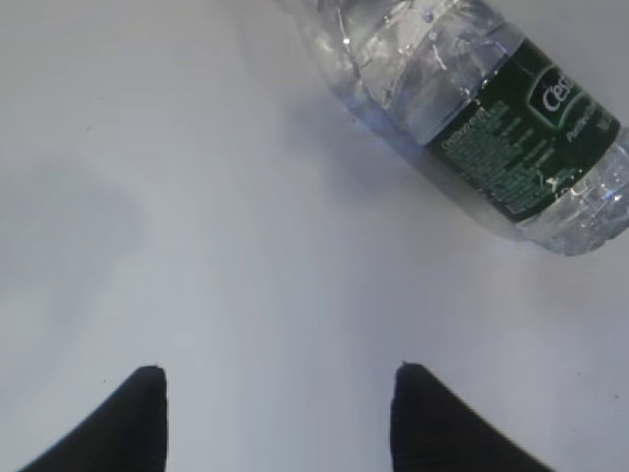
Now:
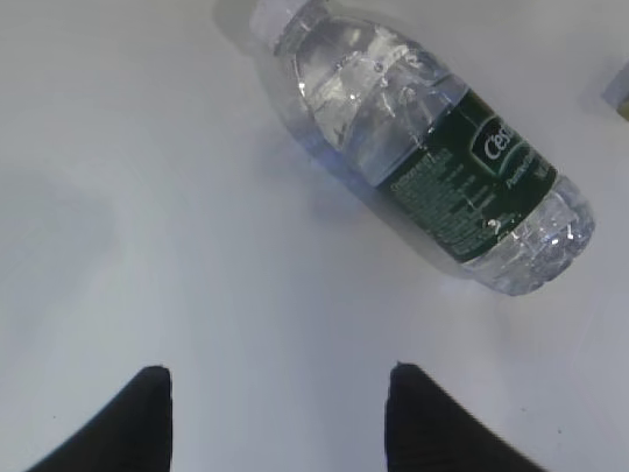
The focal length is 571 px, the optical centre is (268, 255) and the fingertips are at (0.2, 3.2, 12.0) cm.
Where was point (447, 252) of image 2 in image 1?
[501, 211]
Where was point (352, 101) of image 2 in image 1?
[400, 55]
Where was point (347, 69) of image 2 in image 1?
[395, 21]
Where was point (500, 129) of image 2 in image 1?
[559, 80]
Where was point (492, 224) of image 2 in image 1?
[549, 181]
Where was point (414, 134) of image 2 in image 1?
[467, 87]
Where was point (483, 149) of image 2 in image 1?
[542, 101]
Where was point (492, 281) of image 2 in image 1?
[548, 241]
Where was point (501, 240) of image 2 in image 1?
[559, 198]
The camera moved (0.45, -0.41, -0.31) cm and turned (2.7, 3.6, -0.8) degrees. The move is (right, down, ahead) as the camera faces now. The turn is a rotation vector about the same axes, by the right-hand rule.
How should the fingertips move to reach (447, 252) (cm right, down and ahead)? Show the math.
Same point in image 1: (501, 211)
Lens distortion: small, but the shift is too small to rely on once the turn is undone
Depth ≈ 26.8 cm
Right of the camera = (x - centre x) * depth / focal length = (447 - 268) * 26.8 / 571 = 8.4 cm
Down from the camera = (y - centre y) * depth / focal length = (252 - 255) * 26.8 / 571 = -0.1 cm
From the fingertips = (right, down, depth) - fingertips = (8.4, -0.1, 26.8) - (0.2, 3.2, 12.0) = (8.2, -3.3, 14.8) cm
Between the fingers? no
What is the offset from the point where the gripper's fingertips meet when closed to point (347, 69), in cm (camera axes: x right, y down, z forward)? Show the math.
Same point in image 1: (395, 21)
Lens distortion: small, but the shift is too small to rely on once the turn is undone
Depth ≈ 24.9 cm
Right of the camera = (x - centre x) * depth / focal length = (347 - 268) * 24.9 / 571 = 3.4 cm
Down from the camera = (y - centre y) * depth / focal length = (69 - 255) * 24.9 / 571 = -8.1 cm
From the fingertips = (right, down, depth) - fingertips = (3.4, -8.1, 24.9) - (0.2, 3.2, 12.0) = (3.2, -11.3, 12.9) cm
Between the fingers? no
